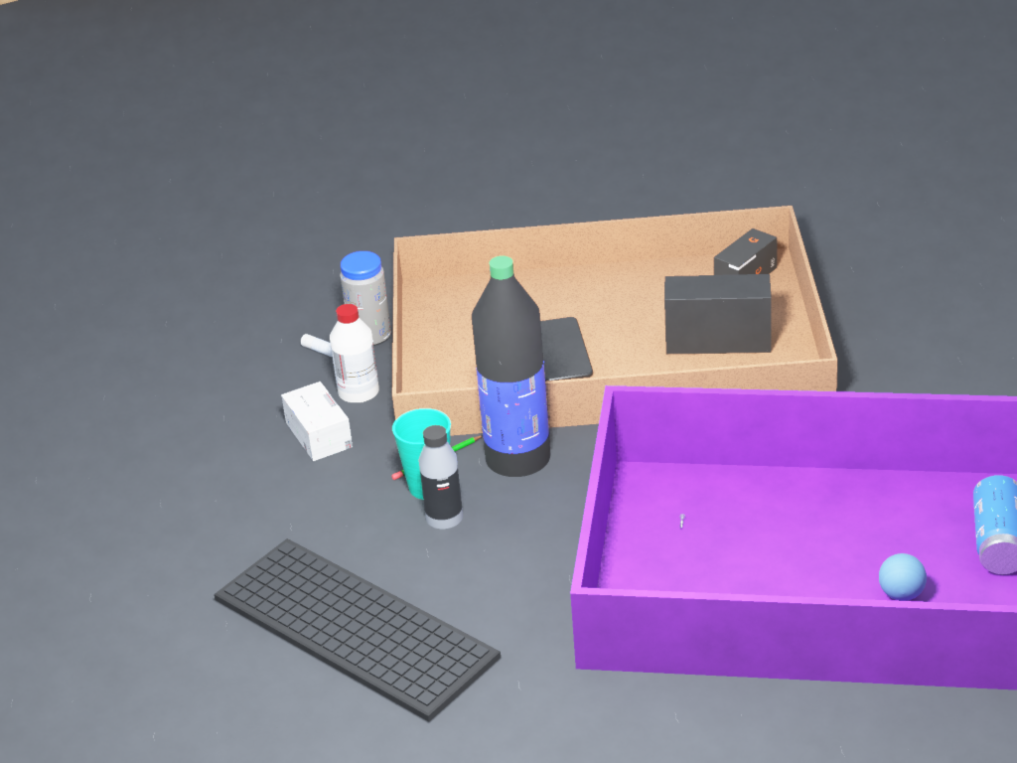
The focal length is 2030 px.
sensor-to-keyboard seen at (359,629) distance: 246 cm
the keyboard seen at (359,629) ↔ the jar seen at (366,292) distance: 62 cm
depth order the point at (937,606) vs the jar seen at (366,292) - farther: the jar seen at (366,292)
viewer distance to the bottle seen at (510,375): 260 cm
far object the phone seen at (564,350) vs the point at (835,605): the phone seen at (564,350)
distance camera to the point at (642,268): 307 cm
the point at (282,221) distance from lens: 327 cm
camera range to the point at (558,670): 240 cm
